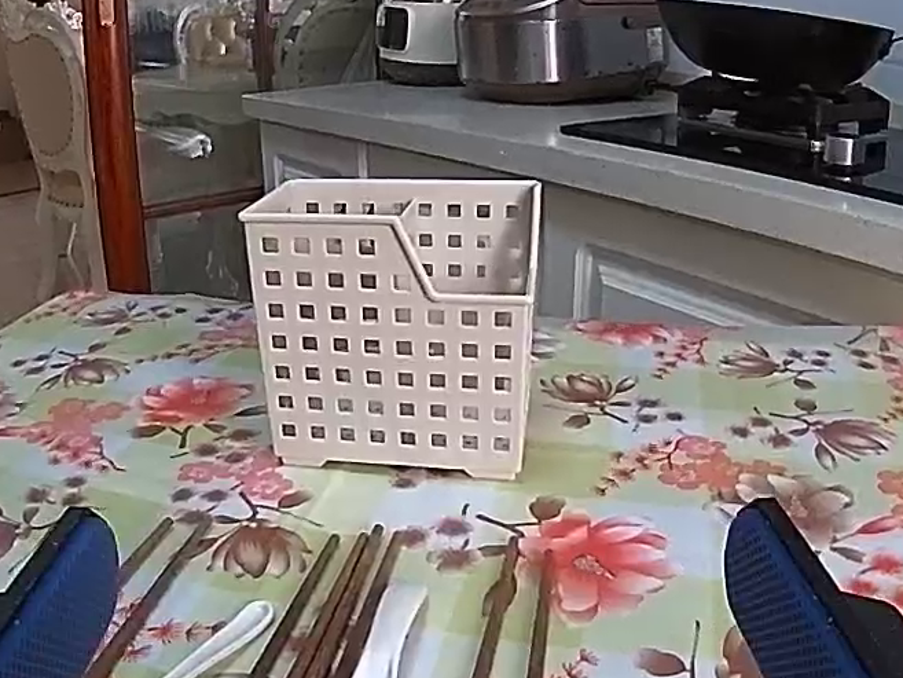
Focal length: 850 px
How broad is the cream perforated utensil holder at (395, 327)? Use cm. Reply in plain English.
The cream perforated utensil holder at (395, 327) measures 14.7 cm across.
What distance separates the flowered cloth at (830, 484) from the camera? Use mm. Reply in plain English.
Measured from the camera, the flowered cloth at (830, 484) is 436 mm away.
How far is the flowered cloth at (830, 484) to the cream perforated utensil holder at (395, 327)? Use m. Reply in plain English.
A string stretched from the flowered cloth at (830, 484) to the cream perforated utensil holder at (395, 327) would measure 0.262 m.
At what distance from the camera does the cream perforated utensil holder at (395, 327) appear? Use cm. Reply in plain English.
From where the picture was taken, the cream perforated utensil holder at (395, 327) is about 43.6 cm away.
